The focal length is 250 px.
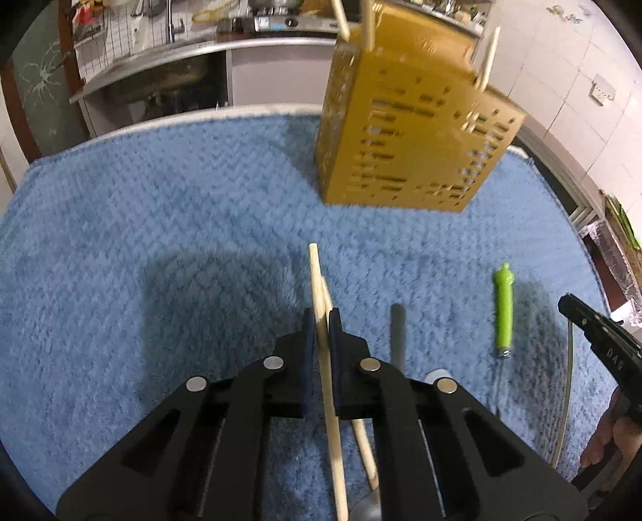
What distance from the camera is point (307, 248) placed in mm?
176

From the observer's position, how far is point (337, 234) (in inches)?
7.36

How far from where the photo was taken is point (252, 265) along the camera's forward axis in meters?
0.16

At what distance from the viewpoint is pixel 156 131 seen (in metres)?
0.23

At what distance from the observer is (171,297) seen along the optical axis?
5.53 inches

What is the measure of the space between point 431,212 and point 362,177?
0.278 ft

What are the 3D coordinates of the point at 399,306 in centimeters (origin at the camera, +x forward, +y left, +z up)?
(16.2, -5.4, -3.5)

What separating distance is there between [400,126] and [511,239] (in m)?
0.20

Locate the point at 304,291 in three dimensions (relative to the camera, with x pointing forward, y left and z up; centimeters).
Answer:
(15.8, 1.0, -2.3)

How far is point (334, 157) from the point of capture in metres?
0.17

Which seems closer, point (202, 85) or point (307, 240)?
point (307, 240)

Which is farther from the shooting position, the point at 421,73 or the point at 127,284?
the point at 127,284

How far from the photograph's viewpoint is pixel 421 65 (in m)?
0.10

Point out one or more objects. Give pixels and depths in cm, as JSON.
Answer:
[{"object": "blue mat", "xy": [161, 241], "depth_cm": 16.0}, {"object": "dark-handled utensil", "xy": [397, 333], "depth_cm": 15.1}, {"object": "wooden chopstick", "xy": [317, 281], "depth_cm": 14.1}, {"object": "yellow perforated utensil holder", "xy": [409, 132], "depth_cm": 14.6}, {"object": "sink", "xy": [161, 76], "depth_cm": 59.1}]

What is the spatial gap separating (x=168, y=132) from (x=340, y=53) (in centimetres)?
22.4

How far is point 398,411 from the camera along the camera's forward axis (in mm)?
52

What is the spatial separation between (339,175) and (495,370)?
198 mm

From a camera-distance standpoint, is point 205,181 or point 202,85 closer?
point 205,181
